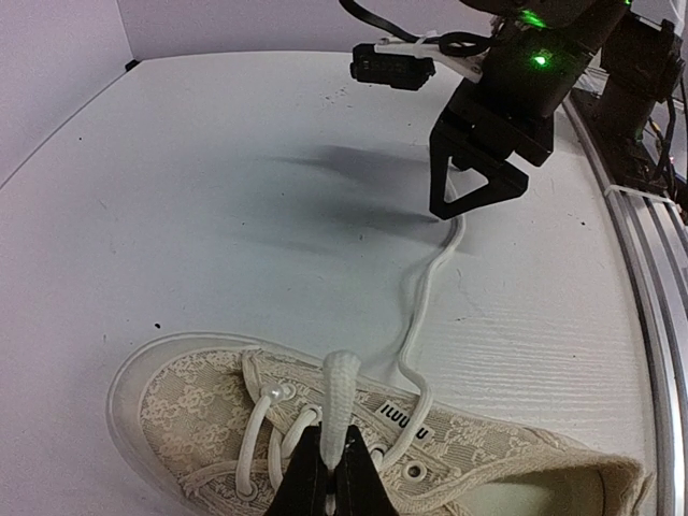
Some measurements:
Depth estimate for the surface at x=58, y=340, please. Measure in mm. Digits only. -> 214
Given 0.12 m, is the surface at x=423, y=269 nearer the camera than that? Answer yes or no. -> No.
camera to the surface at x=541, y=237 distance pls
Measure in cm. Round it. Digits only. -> 26
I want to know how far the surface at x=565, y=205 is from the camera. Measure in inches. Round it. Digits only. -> 11
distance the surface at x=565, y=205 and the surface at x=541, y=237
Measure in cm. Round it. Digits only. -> 5
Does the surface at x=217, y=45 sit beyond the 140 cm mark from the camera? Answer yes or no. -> No.
